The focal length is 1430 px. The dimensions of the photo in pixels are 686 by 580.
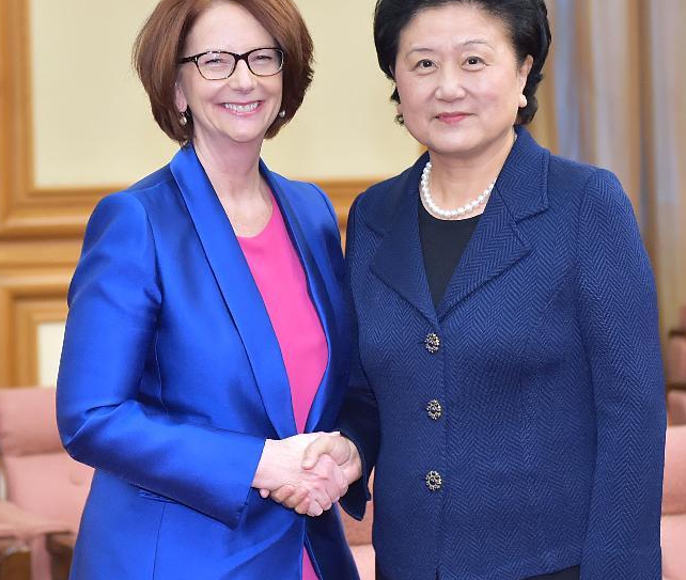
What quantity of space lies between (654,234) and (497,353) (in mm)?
5559

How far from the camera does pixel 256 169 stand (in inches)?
85.2

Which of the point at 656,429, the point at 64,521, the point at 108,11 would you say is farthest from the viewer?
the point at 108,11

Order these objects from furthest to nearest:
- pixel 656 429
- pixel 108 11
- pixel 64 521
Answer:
1. pixel 108 11
2. pixel 64 521
3. pixel 656 429

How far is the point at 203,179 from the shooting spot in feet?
6.76

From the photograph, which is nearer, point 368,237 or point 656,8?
point 368,237

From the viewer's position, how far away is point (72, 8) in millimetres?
6227

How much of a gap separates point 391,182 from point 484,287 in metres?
0.32

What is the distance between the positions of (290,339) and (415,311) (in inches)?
7.8

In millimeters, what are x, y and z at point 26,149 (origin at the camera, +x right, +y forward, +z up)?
(-1363, 6195, 607)

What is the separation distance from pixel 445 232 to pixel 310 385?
0.96 ft

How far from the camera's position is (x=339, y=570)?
207 centimetres

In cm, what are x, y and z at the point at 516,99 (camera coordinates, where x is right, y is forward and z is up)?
(24, 197, 26)

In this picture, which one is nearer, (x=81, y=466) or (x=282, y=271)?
(x=282, y=271)

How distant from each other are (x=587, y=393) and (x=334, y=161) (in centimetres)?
476

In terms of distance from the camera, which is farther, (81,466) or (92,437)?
(81,466)

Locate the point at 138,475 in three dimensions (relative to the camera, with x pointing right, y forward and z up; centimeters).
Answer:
(-27, 189, -25)

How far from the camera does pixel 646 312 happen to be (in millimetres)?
1857

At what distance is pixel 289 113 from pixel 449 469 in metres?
0.65

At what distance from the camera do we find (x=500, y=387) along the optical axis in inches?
73.6

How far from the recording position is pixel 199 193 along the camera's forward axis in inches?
80.3

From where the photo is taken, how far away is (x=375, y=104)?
660 centimetres

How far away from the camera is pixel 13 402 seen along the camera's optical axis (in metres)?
4.74
